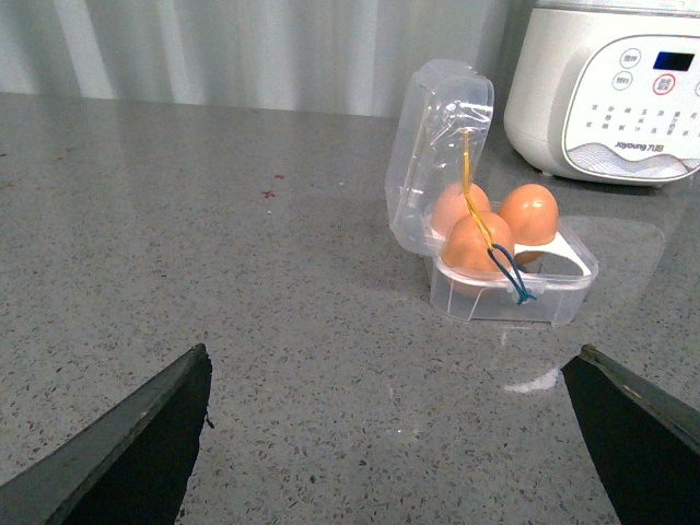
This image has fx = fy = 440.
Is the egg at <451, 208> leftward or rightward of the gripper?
right
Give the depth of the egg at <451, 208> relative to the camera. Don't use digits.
twenty-seven centimetres
